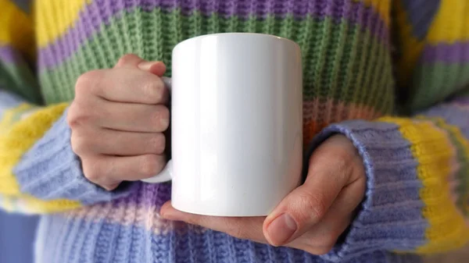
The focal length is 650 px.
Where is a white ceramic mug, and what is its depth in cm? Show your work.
Location: (234, 123)
Endpoints: (223, 215), (244, 33)
Span in the image = sqrt((244 - 223)**2 + (215 - 33)**2) = 183 px
Actual span ~ 9.7 cm
Distance from the camera = focal length * actual span / span in the image = 650 * 9.7 / 183 = 34.5 cm
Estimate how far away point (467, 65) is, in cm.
48.9
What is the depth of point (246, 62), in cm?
33.6
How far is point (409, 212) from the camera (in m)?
0.40
